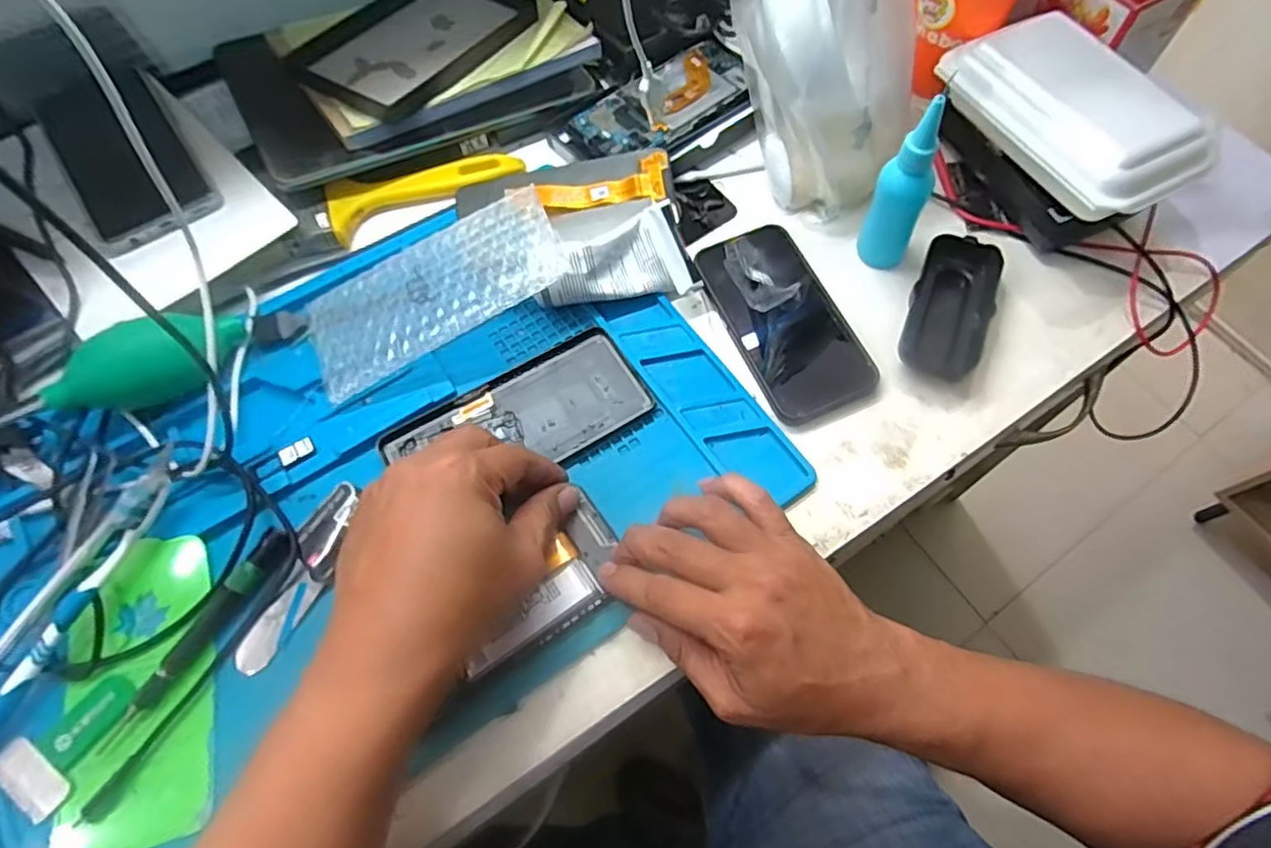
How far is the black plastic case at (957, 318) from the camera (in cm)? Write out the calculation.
Edge pixels: (973, 238), (928, 379)
Actual size across the line of sight ≈ 10.3 cm
Apparent size = √((973 − 928)² + (379 − 238)²) = 148 px
Focal length ≈ 630 px
Distance = focal length × actual size / apparent size = 630 × 10.3 / 148 = 43.8 cm
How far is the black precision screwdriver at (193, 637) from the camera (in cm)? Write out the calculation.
Edge pixels: (289, 535), (109, 737)
Actual size across the line of sight ≈ 14.8 cm
Apparent size = √((289 − 109)² + (737 − 535)²) = 271 px
Distance = focal length × actual size / apparent size = 630 × 14.8 / 271 = 34.4 cm
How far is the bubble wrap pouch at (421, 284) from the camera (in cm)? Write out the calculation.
Edge pixels: (317, 359), (552, 226)
Actual size across the line of sight ≈ 17.6 cm
Apparent size = √((552 − 317)² + (359 − 226)²) = 270 px
Distance = focal length × actual size / apparent size = 630 × 17.6 / 270 = 41.1 cm
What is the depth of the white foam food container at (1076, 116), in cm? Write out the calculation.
Edge pixels: (988, 34), (1170, 194)
Actual size across the line of sight ≈ 16.3 cm
Apparent size = √((1170 − 988)² + (194 − 34)²) = 242 px
Distance = focal length × actual size / apparent size = 630 × 16.3 / 242 = 42.4 cm
